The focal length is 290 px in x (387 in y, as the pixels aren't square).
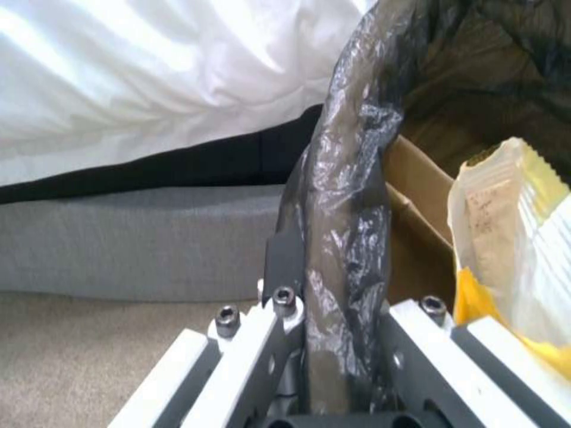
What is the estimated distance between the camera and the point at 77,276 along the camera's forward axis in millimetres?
464

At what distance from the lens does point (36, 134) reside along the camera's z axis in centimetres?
28.6

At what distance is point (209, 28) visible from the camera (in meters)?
0.277

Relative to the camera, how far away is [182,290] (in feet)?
1.641

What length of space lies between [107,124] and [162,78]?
73mm

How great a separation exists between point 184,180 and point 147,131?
10.1 cm

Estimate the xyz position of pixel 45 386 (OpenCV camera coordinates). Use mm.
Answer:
(-319, 169, 385)

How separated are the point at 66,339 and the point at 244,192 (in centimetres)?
31.5

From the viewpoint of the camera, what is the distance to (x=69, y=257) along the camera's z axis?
0.441 m

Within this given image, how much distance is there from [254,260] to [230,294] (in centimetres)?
8.0

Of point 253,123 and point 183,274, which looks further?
point 183,274

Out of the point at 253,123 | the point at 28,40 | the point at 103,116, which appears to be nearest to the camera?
the point at 28,40

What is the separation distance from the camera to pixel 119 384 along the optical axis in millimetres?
408

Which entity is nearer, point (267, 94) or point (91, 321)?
point (267, 94)

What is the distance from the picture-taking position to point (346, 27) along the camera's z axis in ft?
1.006

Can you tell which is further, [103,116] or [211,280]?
[211,280]

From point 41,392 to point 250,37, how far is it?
1.402ft

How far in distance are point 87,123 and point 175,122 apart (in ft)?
0.276

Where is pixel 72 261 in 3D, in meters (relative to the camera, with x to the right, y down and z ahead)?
(-0.329, 0.052, 0.446)

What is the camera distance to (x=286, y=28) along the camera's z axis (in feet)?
0.959

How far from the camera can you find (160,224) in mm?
422

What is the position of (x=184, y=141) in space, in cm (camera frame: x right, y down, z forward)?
(-12.0, -6.7, 34.6)

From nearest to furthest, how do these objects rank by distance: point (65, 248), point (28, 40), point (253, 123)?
point (28, 40) < point (253, 123) < point (65, 248)
